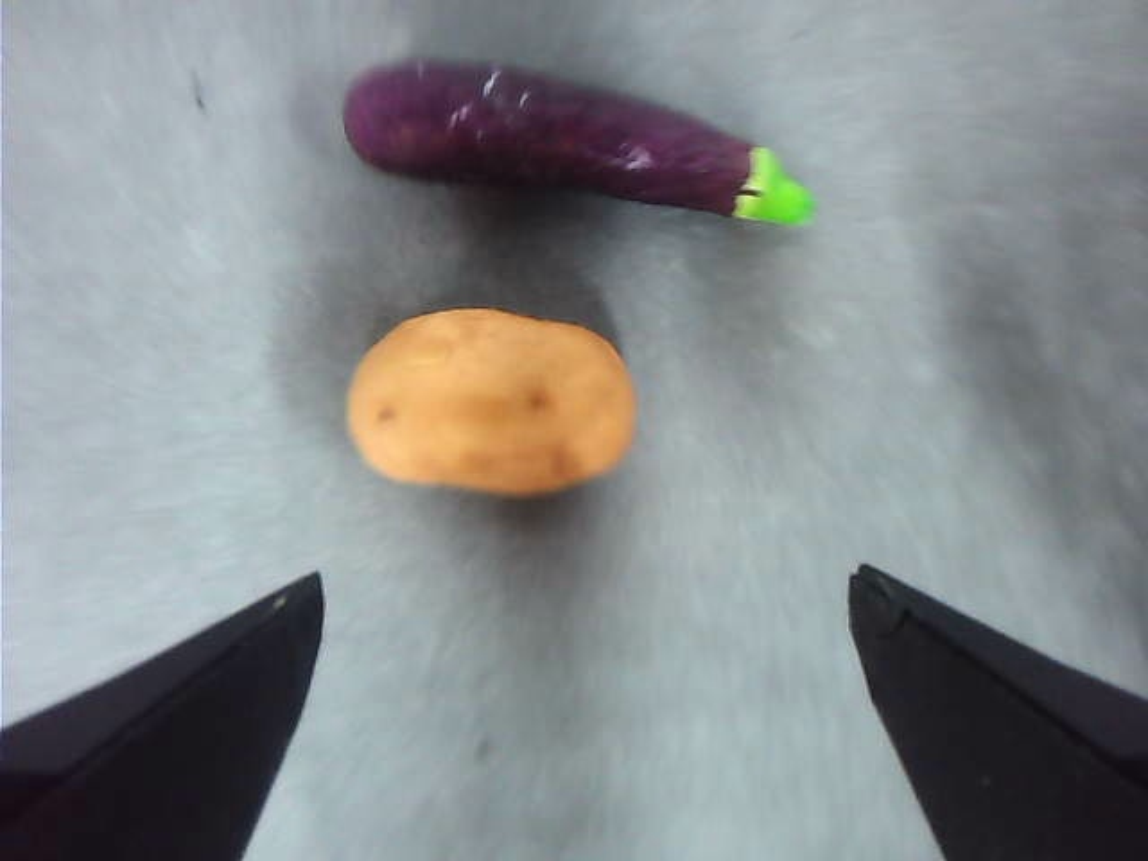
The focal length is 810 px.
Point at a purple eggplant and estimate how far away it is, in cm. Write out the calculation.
Location: (558, 142)
Endpoints: (345, 107), (779, 162)
Apparent size = sqrt((779 - 345)**2 + (162 - 107)**2) = 437 px
Physical size ~ 16.1 cm
Distance = focal length * physical size / apparent size = 810 * 16.1 / 437 = 29.8 cm
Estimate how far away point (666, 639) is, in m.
0.30
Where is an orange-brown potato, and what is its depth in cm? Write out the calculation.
Location: (494, 400)
Endpoints: (351, 382), (635, 420)
Apparent size = sqrt((635 - 351)**2 + (420 - 382)**2) = 287 px
Physical size ~ 9.6 cm
Distance = focal length * physical size / apparent size = 810 * 9.6 / 287 = 27.1 cm
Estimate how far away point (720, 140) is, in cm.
30.5
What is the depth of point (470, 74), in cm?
29.6
